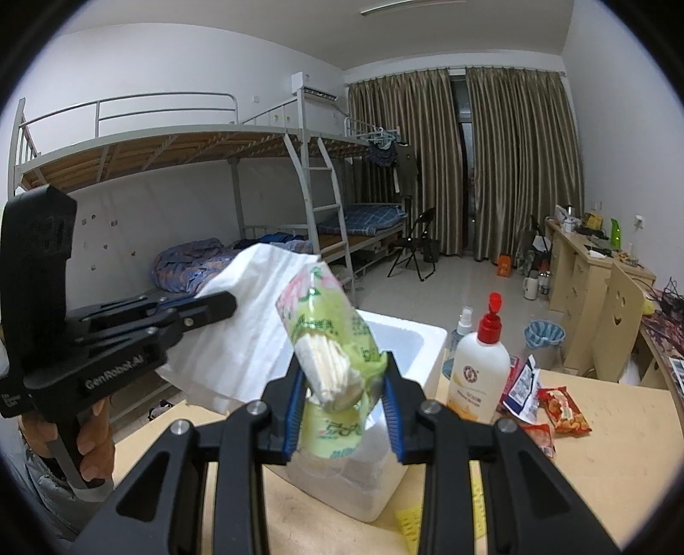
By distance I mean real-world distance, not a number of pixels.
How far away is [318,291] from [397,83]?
406.6cm

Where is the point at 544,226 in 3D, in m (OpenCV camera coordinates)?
(2.468, -0.790, 2.424)

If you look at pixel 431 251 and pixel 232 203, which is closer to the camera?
pixel 232 203

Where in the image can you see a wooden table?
(619, 448)

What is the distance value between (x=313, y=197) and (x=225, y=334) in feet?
10.88

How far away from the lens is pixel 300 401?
87 mm

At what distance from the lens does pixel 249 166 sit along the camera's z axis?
238.7cm

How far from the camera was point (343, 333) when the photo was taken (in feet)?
0.32

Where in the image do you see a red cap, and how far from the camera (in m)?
(489, 329), 0.244 m

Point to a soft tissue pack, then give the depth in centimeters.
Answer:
(329,328), 9.6 centimeters

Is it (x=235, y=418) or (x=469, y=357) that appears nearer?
(x=235, y=418)

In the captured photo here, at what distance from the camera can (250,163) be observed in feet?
7.81

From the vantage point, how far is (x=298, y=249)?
1.68 meters

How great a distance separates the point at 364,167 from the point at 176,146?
2.92 meters

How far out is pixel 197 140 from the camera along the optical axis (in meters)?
1.26

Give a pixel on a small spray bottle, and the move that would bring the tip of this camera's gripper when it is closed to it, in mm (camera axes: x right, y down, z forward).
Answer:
[463,324], offset (180, 14, 233)

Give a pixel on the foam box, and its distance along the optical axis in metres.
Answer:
[410, 341], 0.269 metres

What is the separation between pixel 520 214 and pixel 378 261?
197.4 cm

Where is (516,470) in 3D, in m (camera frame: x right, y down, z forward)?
(0.045, 0.046, 0.044)

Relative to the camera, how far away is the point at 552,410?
0.26 metres

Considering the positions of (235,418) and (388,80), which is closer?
(235,418)

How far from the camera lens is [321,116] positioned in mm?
3016
